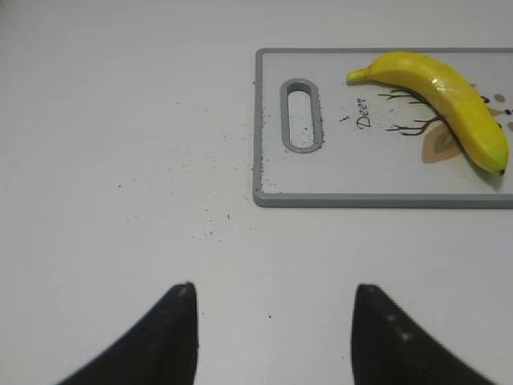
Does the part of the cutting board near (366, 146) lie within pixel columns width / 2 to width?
yes
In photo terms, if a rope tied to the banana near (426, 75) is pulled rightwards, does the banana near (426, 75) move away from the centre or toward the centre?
away from the centre
